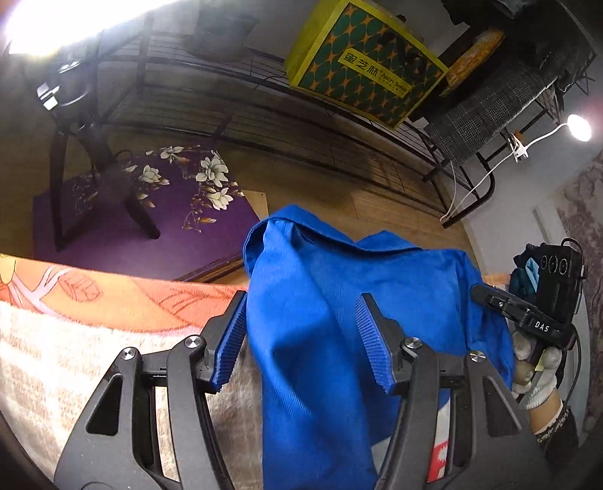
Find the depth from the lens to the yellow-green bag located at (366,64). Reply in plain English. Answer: The depth is 401mm.
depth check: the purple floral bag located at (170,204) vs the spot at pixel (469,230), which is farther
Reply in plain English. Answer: The spot at pixel (469,230), it's more distant.
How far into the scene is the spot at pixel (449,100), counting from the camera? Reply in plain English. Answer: It's about 465mm away.
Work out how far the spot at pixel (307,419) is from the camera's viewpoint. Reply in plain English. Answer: 73mm or so.
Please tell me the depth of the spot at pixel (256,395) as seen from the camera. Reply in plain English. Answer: Estimated at 99mm.
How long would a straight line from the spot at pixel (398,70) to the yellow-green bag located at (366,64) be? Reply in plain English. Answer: Straight line: 88mm.
